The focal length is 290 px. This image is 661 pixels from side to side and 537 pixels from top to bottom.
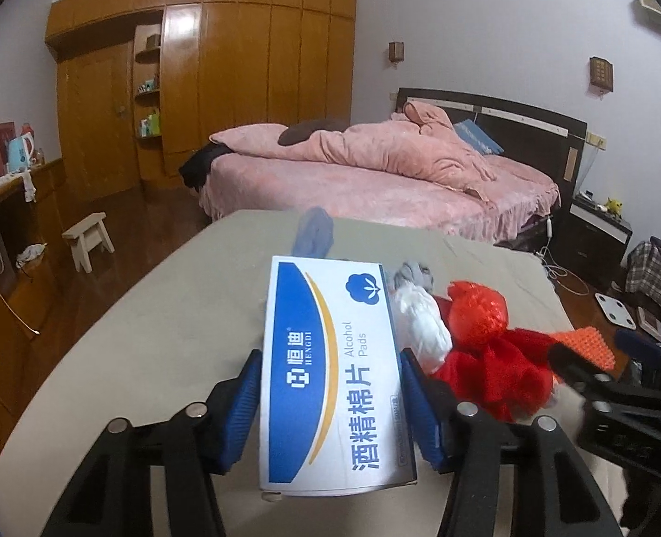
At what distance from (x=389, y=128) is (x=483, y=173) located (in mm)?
495

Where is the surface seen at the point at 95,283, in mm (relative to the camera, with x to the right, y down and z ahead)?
(-1268, 65, 1155)

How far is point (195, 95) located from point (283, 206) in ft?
8.038

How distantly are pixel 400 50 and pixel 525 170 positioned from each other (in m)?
1.904

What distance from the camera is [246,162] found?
1198 millimetres

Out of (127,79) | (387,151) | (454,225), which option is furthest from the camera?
(127,79)

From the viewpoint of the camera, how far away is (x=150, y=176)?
8.247 feet

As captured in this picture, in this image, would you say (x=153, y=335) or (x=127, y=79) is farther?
(x=127, y=79)

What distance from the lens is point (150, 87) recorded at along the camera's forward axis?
6.616 ft

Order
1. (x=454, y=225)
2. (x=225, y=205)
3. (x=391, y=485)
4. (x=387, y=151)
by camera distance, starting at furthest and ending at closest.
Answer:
(x=225, y=205) → (x=387, y=151) → (x=454, y=225) → (x=391, y=485)

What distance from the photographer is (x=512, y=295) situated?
31.9 centimetres

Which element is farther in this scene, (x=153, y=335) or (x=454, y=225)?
(x=454, y=225)

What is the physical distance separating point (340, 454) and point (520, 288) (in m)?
0.369

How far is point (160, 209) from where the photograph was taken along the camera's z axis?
2.087m

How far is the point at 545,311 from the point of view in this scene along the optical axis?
0.290 meters

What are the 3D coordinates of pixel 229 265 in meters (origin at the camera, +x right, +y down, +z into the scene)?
(-0.132, -0.005, 0.357)

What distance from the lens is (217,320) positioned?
0.265 meters

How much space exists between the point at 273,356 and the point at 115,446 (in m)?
0.065

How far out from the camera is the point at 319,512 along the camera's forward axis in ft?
0.400

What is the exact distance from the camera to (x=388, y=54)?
8.172ft

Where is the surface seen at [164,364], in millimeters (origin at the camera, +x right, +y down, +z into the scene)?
(-147, 83, 211)

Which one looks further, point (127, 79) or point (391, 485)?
point (127, 79)

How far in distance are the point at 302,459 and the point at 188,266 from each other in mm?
335
